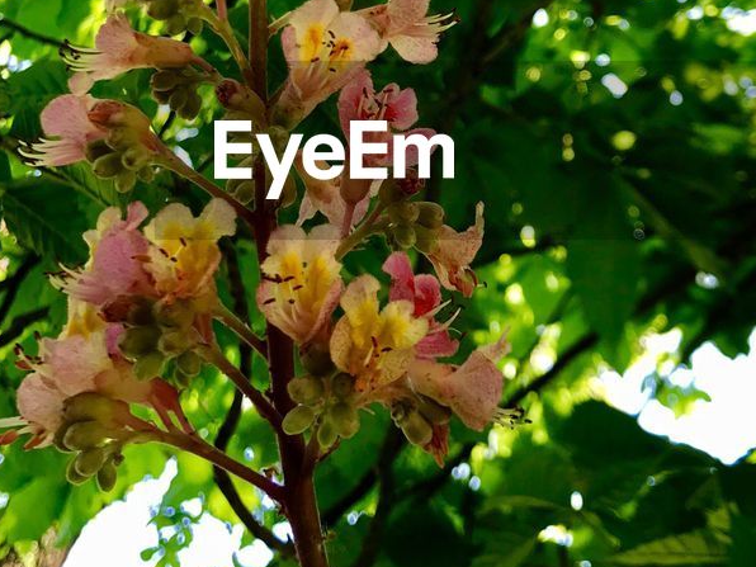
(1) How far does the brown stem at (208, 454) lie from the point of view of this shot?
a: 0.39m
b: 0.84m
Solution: a
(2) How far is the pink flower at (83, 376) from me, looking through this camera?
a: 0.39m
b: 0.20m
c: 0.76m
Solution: a
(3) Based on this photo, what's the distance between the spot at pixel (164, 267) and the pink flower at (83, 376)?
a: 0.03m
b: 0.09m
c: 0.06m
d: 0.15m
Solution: a
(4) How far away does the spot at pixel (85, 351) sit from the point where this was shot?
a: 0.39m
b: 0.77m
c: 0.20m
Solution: a
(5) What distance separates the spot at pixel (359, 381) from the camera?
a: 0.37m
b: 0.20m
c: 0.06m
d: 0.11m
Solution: a
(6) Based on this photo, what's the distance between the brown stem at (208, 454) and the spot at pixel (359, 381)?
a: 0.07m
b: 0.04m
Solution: b
